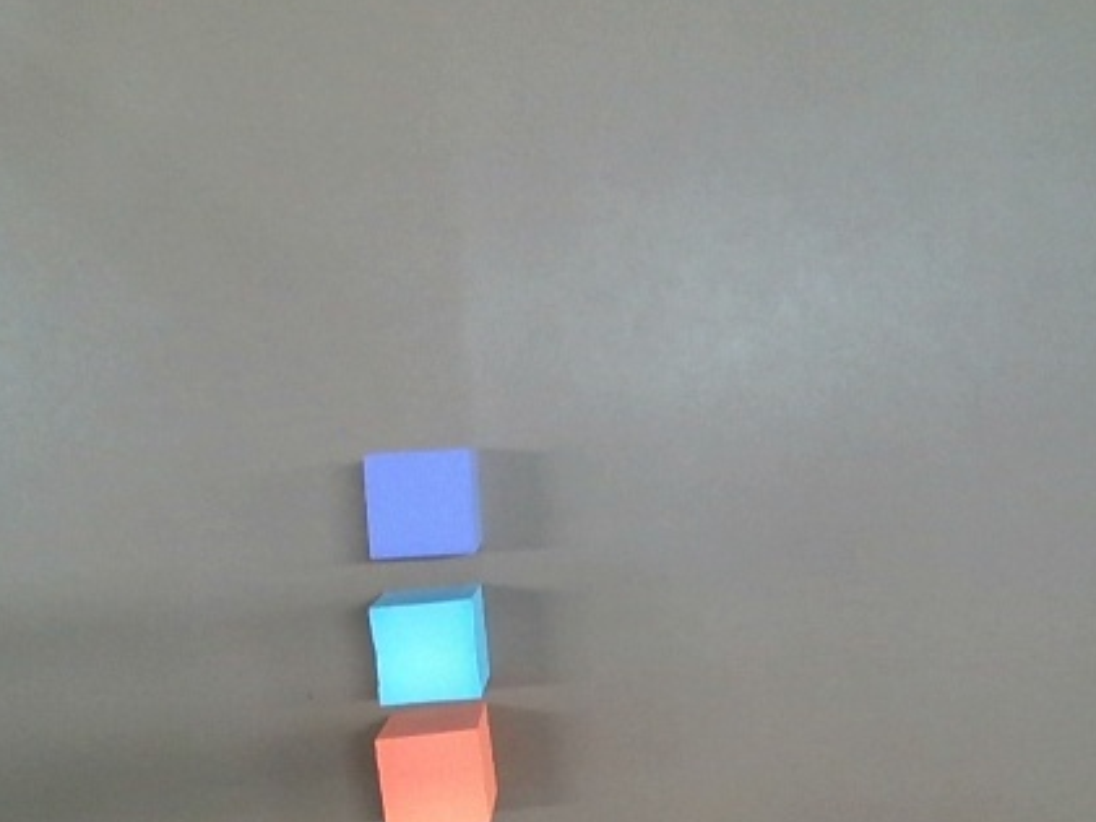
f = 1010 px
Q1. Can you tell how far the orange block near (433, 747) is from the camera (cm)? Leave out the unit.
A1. 59.9

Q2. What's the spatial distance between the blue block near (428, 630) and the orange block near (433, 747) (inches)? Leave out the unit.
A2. 2.8

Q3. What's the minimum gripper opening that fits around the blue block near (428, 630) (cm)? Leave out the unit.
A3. 6.4

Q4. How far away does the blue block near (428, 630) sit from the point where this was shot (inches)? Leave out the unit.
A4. 23.2

